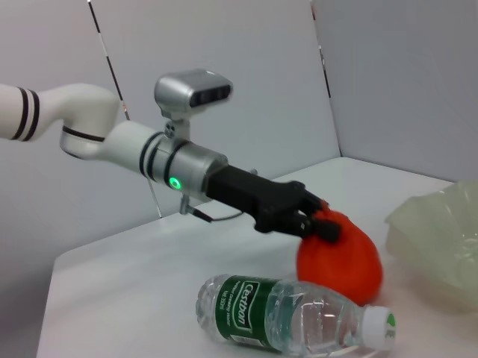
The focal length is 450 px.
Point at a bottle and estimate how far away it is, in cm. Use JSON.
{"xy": [296, 318], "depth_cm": 36.8}
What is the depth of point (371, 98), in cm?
80.4
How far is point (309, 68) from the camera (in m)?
0.914
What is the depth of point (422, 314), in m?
0.410
